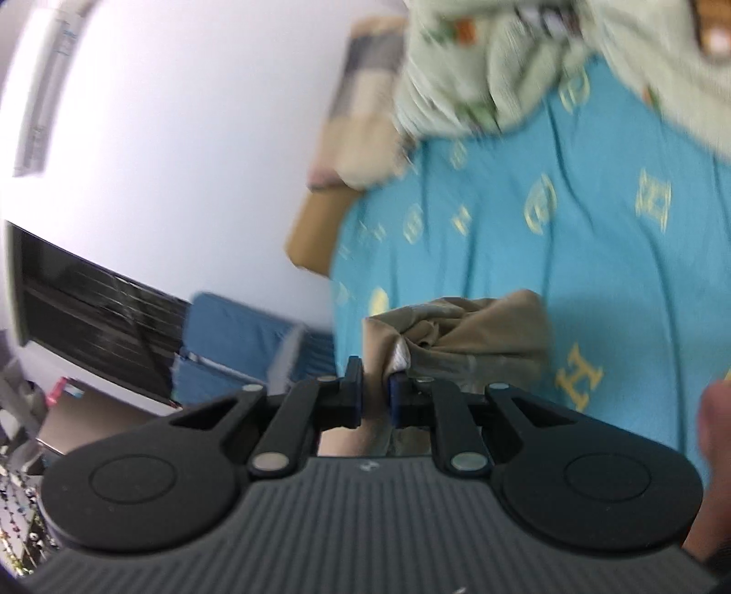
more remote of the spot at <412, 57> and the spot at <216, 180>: The spot at <216, 180>
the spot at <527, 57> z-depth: 0.367 m
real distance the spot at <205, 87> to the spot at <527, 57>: 1.209 m
